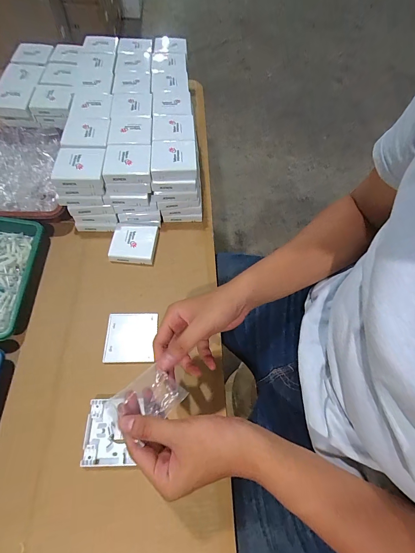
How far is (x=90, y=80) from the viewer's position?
612 millimetres

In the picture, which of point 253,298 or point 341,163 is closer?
point 253,298

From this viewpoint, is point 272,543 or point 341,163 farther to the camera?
point 341,163

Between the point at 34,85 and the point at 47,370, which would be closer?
the point at 47,370

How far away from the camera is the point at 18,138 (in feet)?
2.016

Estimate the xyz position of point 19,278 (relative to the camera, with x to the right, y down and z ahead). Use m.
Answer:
(-0.341, 0.004, 0.502)

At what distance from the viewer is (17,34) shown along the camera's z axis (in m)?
0.701

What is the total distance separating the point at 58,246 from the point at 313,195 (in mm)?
1601

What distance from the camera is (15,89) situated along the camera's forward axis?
0.605 meters

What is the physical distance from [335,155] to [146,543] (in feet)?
6.853

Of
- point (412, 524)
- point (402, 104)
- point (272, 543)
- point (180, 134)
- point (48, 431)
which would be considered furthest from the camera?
point (402, 104)

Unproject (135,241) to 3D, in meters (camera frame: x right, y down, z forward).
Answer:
(-0.145, -0.071, 0.561)

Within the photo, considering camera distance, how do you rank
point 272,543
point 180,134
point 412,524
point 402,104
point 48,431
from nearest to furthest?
point 412,524 → point 272,543 → point 48,431 → point 180,134 → point 402,104

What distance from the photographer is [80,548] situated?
1.175 ft

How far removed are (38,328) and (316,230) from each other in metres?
0.486

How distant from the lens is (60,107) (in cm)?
60.6

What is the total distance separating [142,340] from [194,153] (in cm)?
36.9

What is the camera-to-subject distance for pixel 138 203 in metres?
0.543

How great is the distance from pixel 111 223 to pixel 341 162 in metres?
1.766

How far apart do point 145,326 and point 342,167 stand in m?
1.856

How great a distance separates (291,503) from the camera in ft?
0.849

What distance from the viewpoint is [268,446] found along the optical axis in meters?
0.272

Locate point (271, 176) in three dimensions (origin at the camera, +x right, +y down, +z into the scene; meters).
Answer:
(0.412, -0.642, 1.788)
